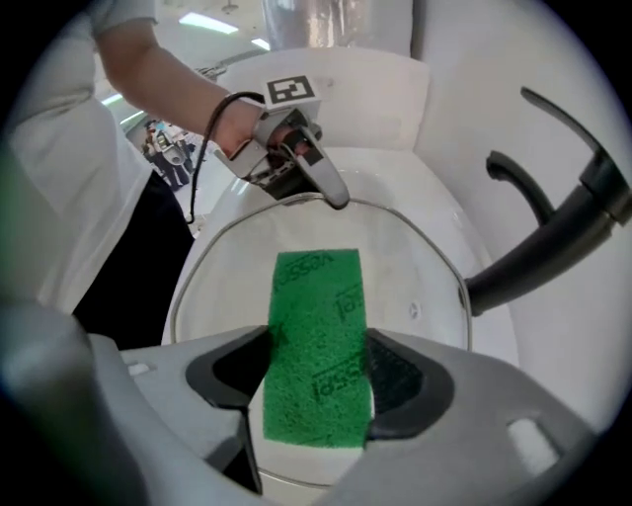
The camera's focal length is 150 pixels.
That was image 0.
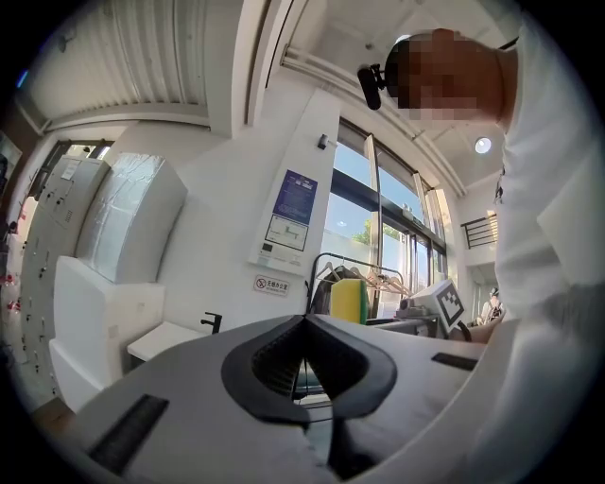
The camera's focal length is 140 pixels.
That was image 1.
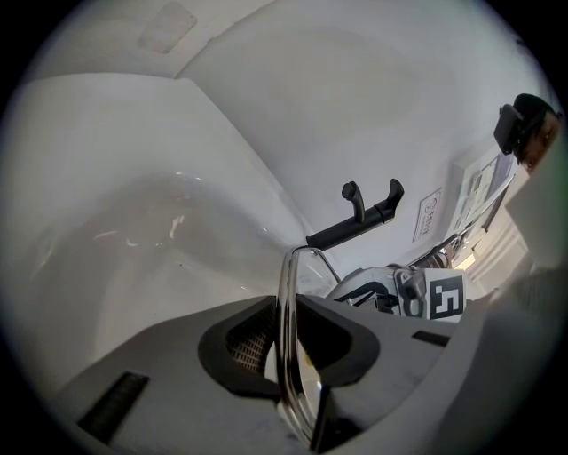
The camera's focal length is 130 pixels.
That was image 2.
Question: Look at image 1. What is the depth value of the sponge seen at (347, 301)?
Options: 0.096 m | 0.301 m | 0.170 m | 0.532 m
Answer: 0.170 m

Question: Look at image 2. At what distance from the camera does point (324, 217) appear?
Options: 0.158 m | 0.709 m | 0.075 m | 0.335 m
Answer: 0.335 m

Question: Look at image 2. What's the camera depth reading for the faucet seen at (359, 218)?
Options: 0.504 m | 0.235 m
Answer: 0.235 m

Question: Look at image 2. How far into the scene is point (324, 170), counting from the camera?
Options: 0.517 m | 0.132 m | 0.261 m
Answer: 0.261 m

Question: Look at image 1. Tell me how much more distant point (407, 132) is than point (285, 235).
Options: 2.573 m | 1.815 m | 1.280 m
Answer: 1.280 m

